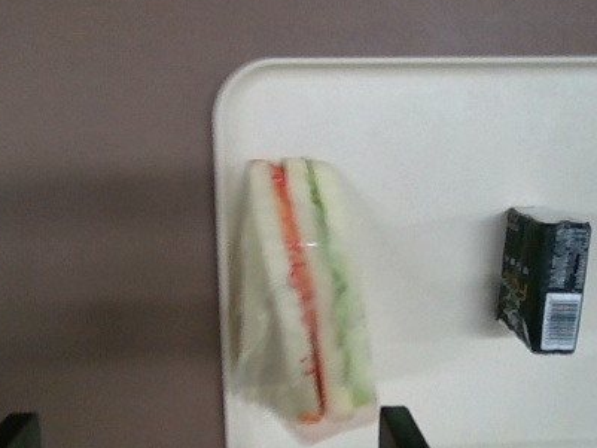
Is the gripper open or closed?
It's open.

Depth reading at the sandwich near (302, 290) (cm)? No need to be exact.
29 cm

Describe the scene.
A wrapped sandwich with red and green fillings lies on a white tray, with a small dark packet bearing a barcode to its right. The tray rests on a brownish surface, and two dark gripper tips show at the bottom edge.

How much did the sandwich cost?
I can't tell the sandwich's price from the photo.

